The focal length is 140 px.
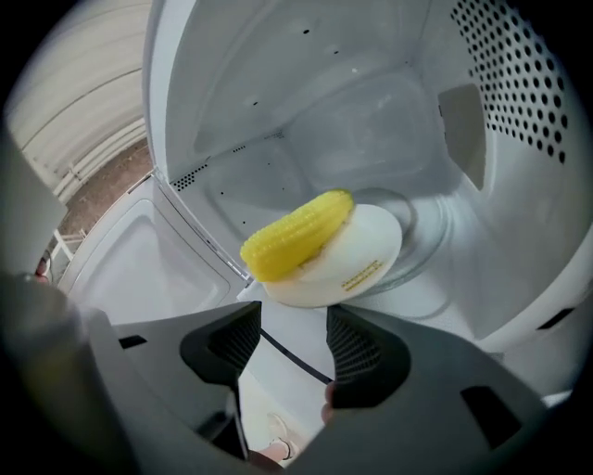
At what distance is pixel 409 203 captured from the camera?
153mm

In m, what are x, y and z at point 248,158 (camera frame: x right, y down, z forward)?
(-0.088, -0.143, 0.232)

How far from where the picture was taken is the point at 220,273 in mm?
207

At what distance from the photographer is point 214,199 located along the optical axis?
0.196m

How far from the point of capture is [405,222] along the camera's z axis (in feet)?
0.445

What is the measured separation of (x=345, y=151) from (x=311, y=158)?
3.04 inches

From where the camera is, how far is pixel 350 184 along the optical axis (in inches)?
10.60

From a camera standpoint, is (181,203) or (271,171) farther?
(271,171)

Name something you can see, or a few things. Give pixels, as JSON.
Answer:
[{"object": "white plate", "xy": [347, 261]}, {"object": "yellow corn cob", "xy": [296, 235]}]

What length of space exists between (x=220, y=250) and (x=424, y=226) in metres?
0.271

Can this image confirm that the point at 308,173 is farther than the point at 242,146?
Yes

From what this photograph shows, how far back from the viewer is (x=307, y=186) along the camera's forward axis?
12.86 inches

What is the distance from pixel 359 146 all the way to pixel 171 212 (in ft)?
1.080

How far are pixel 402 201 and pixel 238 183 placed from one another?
258mm

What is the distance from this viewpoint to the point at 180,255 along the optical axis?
16.9 cm

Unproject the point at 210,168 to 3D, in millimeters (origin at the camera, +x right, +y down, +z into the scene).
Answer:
(-133, -104, 186)

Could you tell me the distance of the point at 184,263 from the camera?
0.174 meters

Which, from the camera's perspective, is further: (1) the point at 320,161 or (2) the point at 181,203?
(1) the point at 320,161
